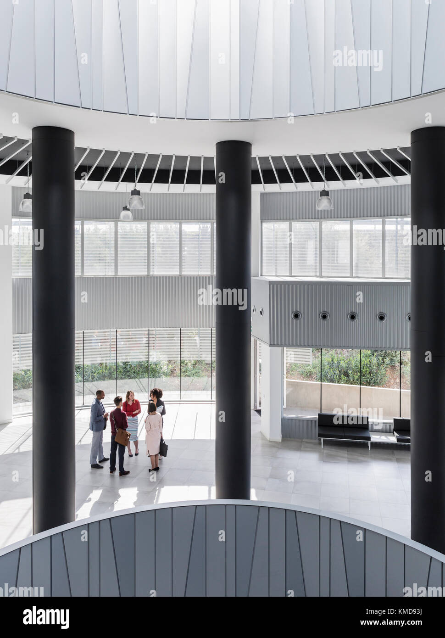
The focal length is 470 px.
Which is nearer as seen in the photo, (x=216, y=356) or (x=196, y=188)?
(x=216, y=356)

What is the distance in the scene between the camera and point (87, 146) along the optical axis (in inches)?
324

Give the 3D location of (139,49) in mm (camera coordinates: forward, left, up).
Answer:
(6414, 1125, 3643)

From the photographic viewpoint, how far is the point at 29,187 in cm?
1461

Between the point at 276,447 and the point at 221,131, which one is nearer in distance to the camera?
the point at 221,131

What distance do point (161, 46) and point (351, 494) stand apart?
376 inches

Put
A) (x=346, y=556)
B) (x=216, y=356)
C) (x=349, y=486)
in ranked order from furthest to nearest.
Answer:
(x=349, y=486)
(x=216, y=356)
(x=346, y=556)

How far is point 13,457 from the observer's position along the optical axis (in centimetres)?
1264

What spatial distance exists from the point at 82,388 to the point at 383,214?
478 inches

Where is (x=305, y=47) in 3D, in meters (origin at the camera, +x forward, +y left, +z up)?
(6.45, -1.13, 3.69)

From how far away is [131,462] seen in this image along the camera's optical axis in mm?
12445

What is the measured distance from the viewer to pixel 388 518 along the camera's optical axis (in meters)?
9.59

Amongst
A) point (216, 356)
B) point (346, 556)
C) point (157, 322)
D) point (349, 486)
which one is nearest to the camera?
point (346, 556)

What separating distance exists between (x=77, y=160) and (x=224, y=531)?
9.00 metres

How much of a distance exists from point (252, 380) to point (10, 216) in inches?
395

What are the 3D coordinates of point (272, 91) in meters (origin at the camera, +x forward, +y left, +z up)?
(6.63, -0.70, 3.18)

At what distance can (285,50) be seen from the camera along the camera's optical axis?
6508 millimetres

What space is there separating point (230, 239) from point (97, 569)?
5.18 metres

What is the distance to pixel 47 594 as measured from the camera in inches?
201

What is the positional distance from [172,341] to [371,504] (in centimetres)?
1036

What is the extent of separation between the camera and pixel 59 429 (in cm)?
736

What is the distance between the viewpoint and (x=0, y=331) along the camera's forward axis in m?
14.9

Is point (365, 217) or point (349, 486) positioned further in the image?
point (365, 217)
